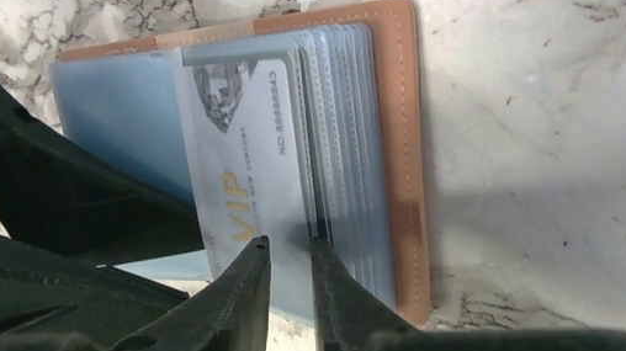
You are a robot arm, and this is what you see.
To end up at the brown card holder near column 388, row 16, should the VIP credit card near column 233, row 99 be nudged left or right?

right

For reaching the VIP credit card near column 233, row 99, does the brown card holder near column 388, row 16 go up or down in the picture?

down

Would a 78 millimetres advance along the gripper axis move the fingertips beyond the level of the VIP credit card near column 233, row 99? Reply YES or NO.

YES

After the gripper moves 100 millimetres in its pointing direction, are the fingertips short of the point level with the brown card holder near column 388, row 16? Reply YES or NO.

NO

